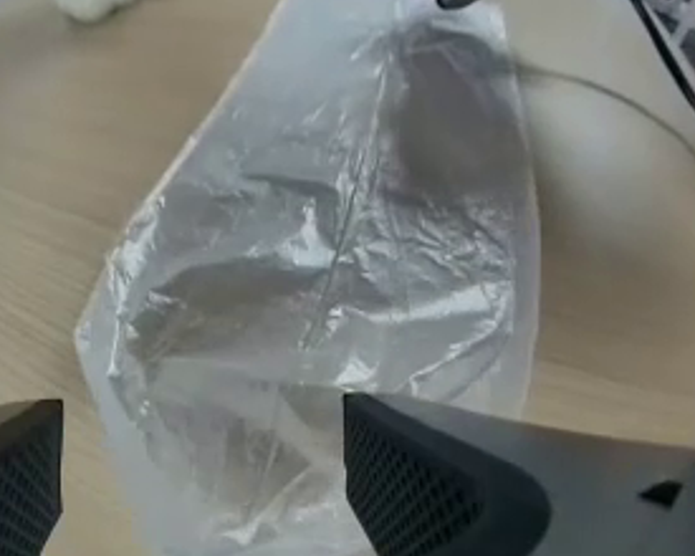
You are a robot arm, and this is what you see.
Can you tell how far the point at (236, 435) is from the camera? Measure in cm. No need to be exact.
16 centimeters
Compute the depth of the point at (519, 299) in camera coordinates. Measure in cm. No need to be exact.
21 centimeters
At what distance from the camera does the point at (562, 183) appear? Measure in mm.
257 millimeters
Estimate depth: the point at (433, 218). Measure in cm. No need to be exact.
23 centimeters
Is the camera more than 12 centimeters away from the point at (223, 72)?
yep
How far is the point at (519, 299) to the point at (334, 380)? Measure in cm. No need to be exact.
11 centimeters
